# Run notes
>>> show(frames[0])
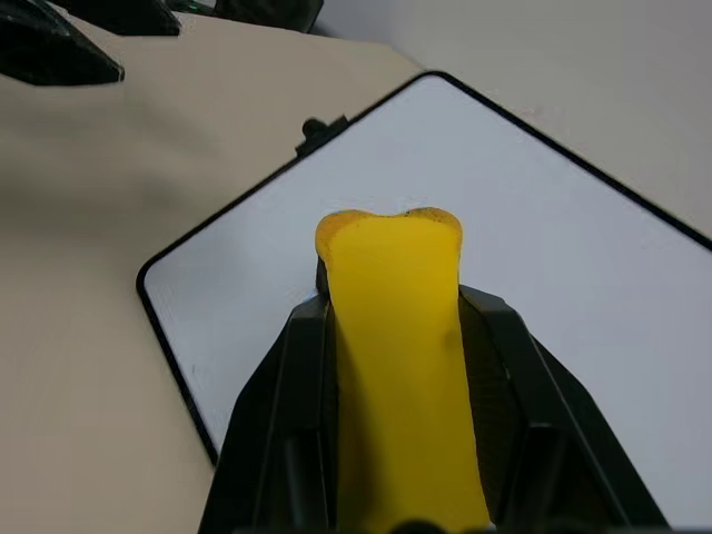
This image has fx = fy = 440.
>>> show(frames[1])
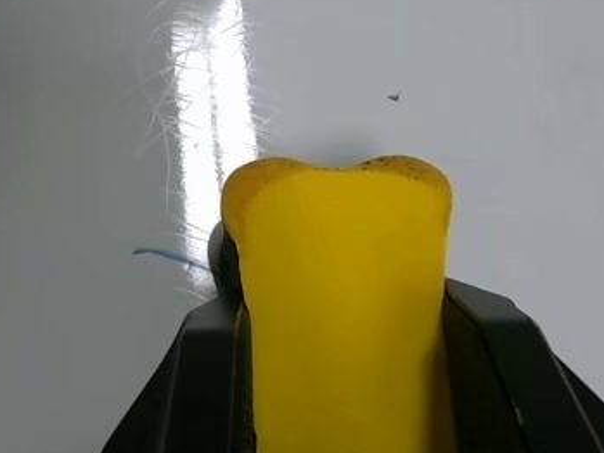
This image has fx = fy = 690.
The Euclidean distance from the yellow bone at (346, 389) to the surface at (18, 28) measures 82 millimetres.
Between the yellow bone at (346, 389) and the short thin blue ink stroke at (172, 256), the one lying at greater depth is the short thin blue ink stroke.
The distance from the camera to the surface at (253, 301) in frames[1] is 89 millimetres.
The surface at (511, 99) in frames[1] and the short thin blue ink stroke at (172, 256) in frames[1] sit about 71 millimetres from each other.
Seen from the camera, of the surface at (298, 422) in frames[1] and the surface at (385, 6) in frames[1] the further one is the surface at (385, 6) in frames[1].
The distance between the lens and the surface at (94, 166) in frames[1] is 113 millimetres.
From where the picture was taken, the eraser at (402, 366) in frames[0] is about 88 millimetres away.
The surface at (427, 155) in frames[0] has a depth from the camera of 221 millimetres.
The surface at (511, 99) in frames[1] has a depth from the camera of 133 millimetres.
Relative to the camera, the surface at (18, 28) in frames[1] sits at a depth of 115 millimetres.
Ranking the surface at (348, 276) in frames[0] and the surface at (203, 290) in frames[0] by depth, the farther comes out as the surface at (203, 290) in frames[0].
